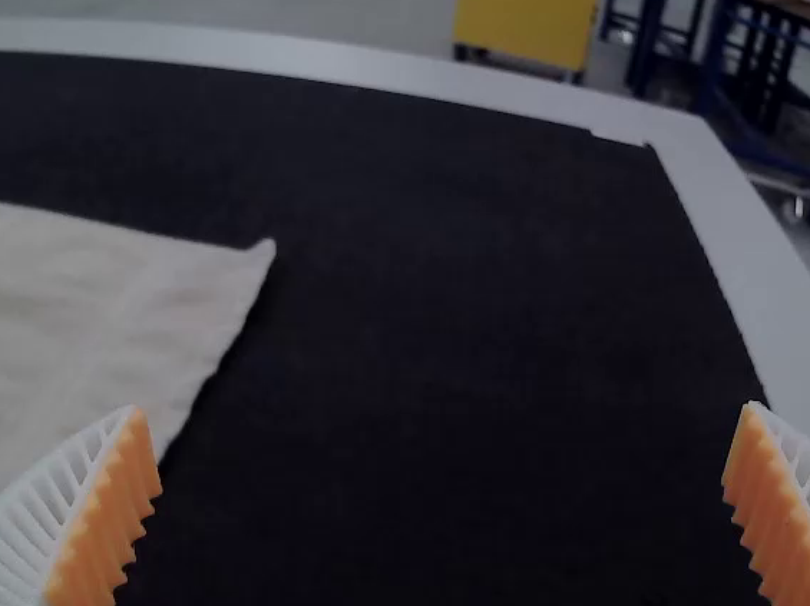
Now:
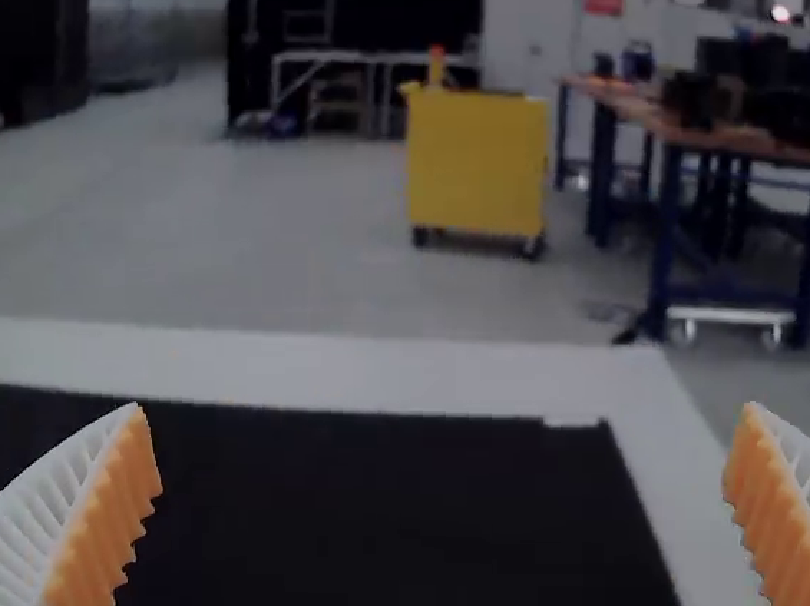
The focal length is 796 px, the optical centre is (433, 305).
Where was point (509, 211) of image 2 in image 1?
[553, 41]
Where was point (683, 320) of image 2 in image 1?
hidden
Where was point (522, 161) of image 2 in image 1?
out of view
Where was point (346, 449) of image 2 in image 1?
[389, 114]
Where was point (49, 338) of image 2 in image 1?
[92, 32]
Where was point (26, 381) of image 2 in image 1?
[63, 57]
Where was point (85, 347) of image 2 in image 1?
[128, 37]
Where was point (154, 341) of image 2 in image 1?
[200, 35]
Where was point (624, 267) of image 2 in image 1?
hidden
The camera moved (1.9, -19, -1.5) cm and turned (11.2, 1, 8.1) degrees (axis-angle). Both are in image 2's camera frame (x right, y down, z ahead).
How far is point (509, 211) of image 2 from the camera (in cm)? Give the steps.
Match in image 1: (553, 41)
Lens distortion: too large to triangulate
Depth: about 442.4 cm
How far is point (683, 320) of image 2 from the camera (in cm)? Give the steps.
Match in image 1: hidden, so can't triangulate
Depth: about 343.6 cm
